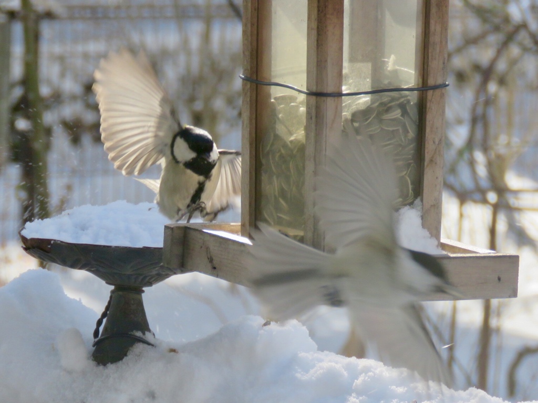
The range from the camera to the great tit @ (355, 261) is 64 cm.
